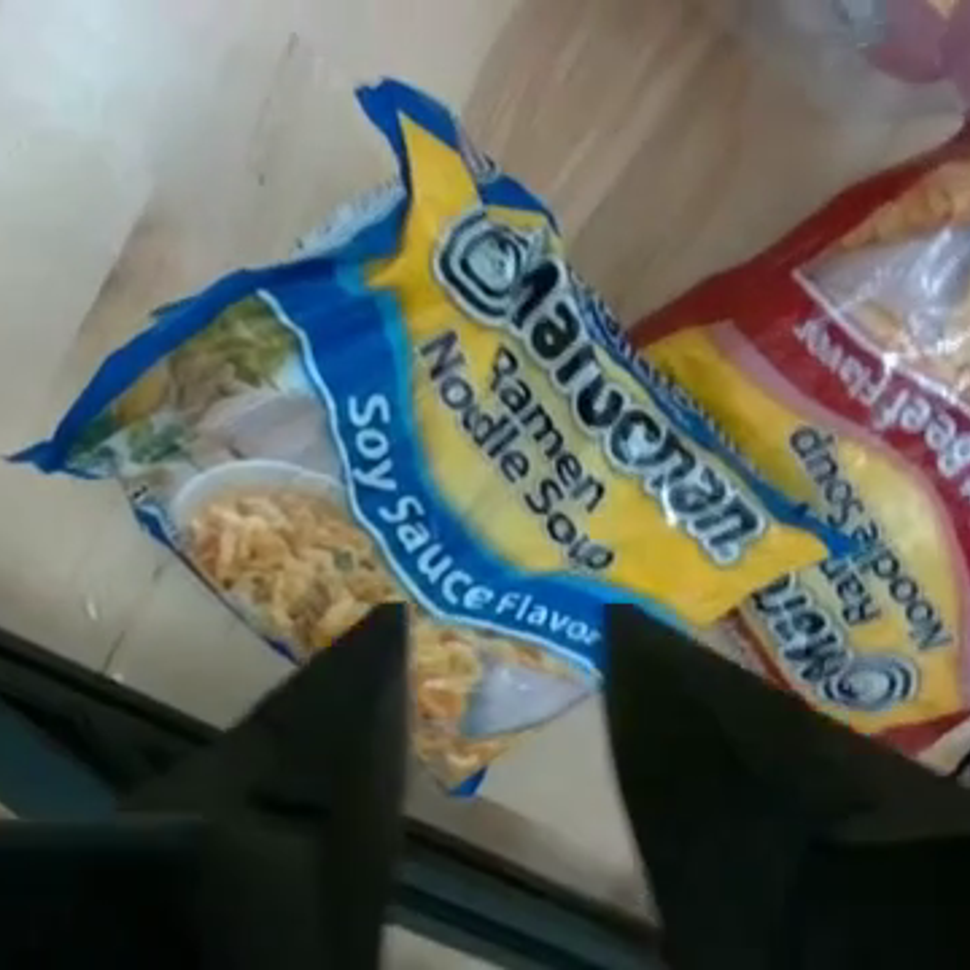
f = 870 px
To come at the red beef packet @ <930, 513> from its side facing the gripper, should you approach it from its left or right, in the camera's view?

Left

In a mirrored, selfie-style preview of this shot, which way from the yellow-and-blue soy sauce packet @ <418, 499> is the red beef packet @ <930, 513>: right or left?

Left

